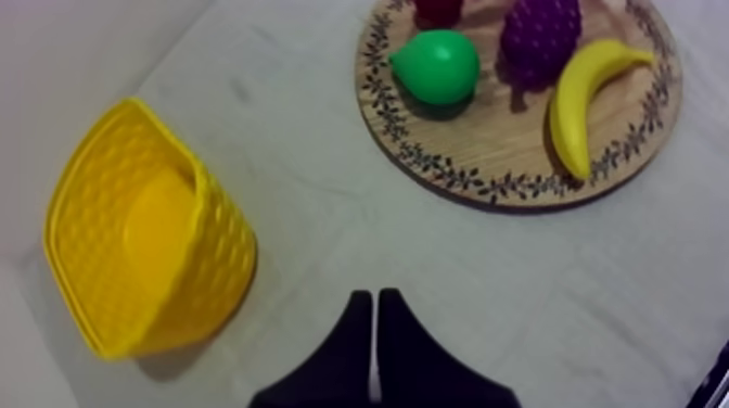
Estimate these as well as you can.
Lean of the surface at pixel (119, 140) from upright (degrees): 8°
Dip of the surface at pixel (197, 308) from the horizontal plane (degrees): 84°
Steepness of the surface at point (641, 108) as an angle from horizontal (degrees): 8°
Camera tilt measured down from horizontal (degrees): 64°
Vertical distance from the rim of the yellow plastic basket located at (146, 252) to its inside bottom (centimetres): 11 cm
